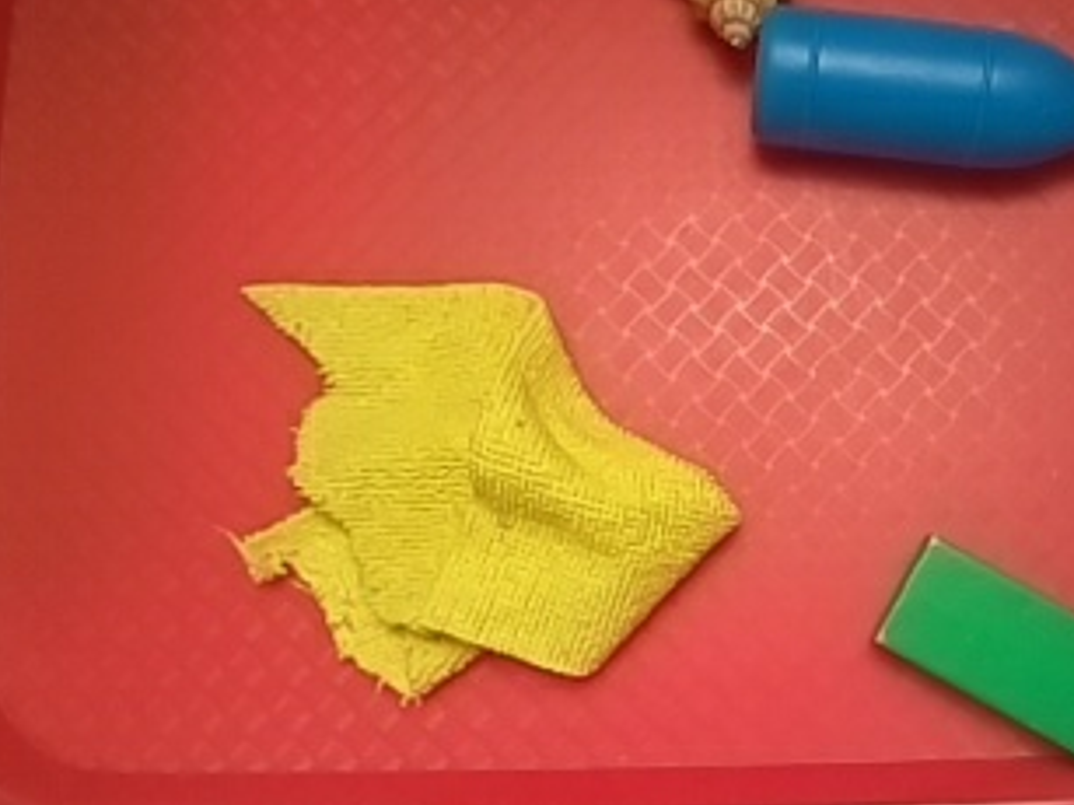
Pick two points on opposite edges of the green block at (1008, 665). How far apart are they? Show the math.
True size ≈ 3.0 cm
Endpoints: (986, 706), (1047, 596)
Size in the image = √((1047 − 986)² + (706 − 596)²) = 126 px
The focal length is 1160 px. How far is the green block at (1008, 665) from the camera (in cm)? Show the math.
Distance from the camera = focal length × true size / size in the image = 1160 × 3.0 / 126 = 27.6 cm
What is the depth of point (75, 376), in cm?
29.9
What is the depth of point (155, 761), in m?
0.290
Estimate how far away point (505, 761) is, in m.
0.288
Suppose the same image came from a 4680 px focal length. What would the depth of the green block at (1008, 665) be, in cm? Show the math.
Distance from the camera = focal length × true size / size in the image = 4680 × 3.0 / 126 = 111.4 cm
